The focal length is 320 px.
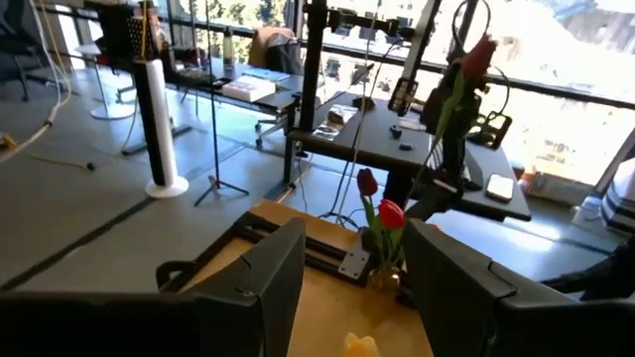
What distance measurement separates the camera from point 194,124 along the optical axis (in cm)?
364.6

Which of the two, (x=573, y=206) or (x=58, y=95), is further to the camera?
(x=58, y=95)

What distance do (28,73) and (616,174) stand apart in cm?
602.3

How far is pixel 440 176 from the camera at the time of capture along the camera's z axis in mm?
727

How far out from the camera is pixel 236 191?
2.584 m

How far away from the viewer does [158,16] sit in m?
2.170

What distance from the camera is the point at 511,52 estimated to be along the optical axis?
9.505 feet

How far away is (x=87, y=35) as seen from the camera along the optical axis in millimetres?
3757

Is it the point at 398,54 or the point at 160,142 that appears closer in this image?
the point at 160,142

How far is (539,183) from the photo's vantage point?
9.539ft

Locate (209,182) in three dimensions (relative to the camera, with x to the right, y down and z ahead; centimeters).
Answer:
(-91.0, 1.0, 264.5)

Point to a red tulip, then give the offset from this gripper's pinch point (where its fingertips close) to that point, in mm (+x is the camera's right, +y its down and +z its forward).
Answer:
(476, 55), offset (240, -222, 399)

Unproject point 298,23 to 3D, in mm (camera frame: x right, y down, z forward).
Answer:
(-229, -1640, 3306)

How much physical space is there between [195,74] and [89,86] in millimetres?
2449

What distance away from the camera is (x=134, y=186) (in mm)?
2447

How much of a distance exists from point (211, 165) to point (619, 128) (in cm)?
361.2

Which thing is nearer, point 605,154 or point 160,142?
point 160,142

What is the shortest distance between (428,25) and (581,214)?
280.0cm
